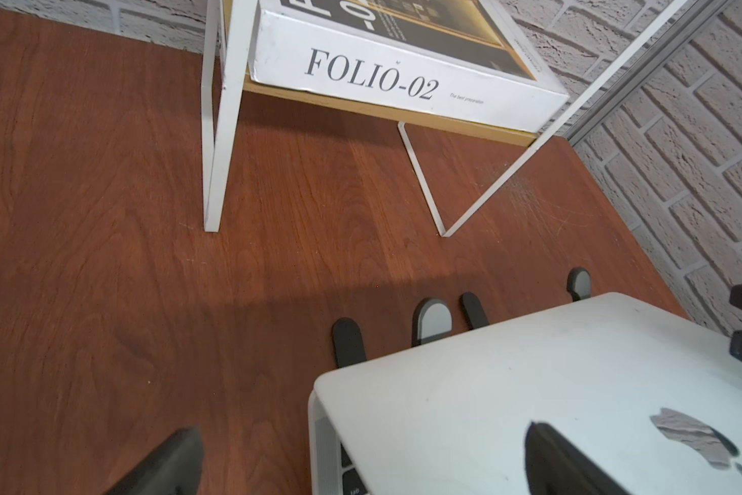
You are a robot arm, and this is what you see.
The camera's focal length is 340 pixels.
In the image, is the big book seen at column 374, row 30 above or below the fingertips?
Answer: above
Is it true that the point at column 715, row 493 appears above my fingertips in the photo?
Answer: no
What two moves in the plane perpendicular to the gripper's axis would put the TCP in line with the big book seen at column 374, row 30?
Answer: right: 0.005 m, then up: 0.103 m
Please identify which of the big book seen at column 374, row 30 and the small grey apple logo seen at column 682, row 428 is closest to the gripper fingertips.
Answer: small grey apple logo
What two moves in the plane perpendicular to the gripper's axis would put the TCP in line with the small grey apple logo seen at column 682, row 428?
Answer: right: 0.155 m, then down: 0.063 m
